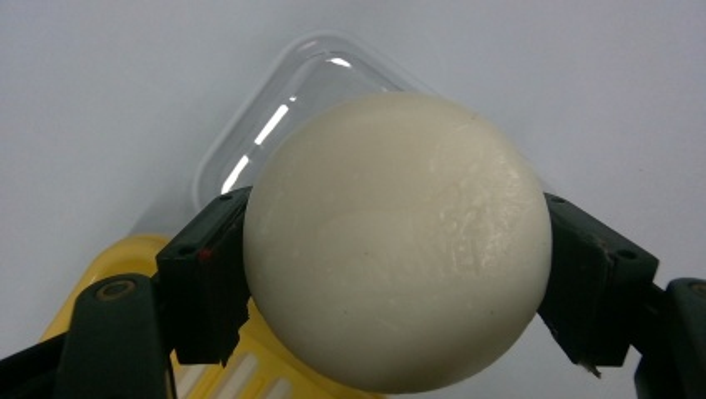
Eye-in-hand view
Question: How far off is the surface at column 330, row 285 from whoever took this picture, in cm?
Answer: 6.9 cm

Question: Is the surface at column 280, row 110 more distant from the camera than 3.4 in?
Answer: yep

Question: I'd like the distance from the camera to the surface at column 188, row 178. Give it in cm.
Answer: 16.5 cm

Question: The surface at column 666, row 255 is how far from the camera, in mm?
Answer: 148 mm

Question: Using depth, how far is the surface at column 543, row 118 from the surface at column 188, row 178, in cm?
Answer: 15.8 cm

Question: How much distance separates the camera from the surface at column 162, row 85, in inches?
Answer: 6.6 in

